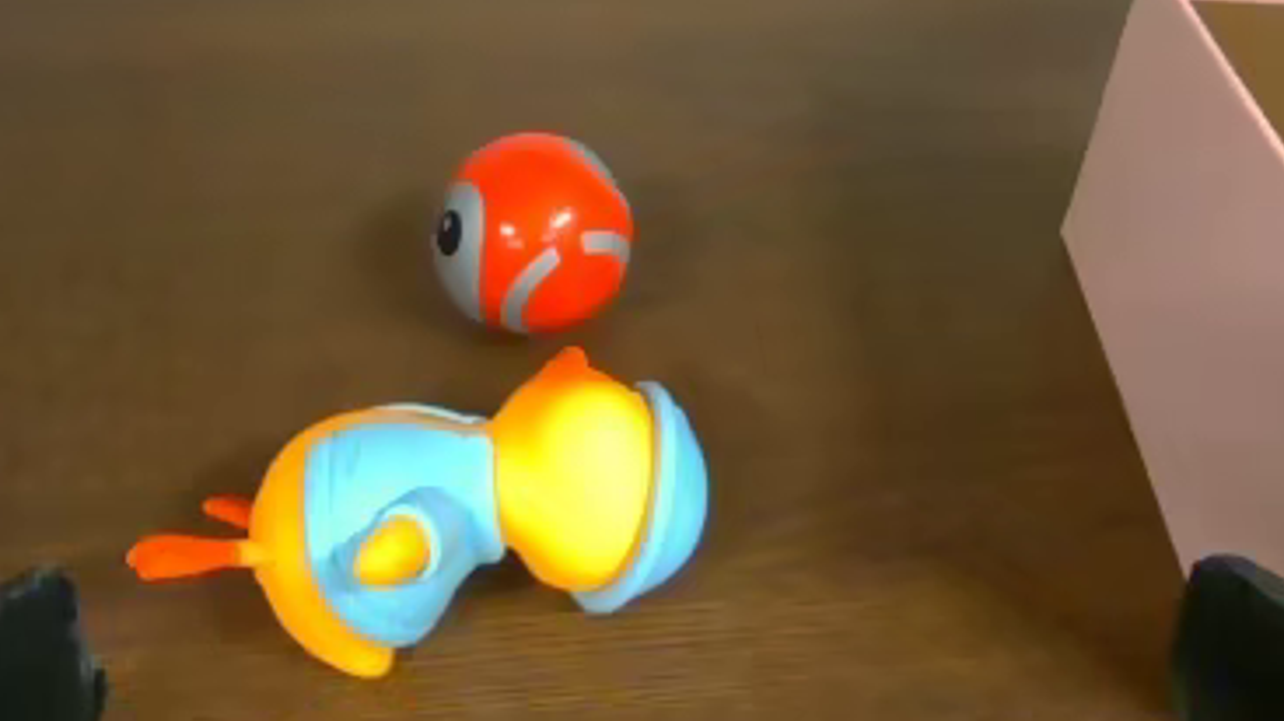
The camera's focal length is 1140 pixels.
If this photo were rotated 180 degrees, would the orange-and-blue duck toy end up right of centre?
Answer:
Yes
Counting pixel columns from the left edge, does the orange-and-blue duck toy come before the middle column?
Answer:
Yes
